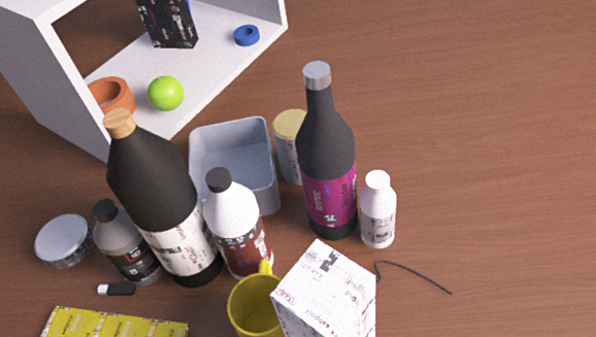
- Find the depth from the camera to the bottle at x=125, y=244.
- about 24.8 in
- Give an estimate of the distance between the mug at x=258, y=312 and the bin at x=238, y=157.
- about 11.4 in
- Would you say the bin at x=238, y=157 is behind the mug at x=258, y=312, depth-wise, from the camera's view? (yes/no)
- yes
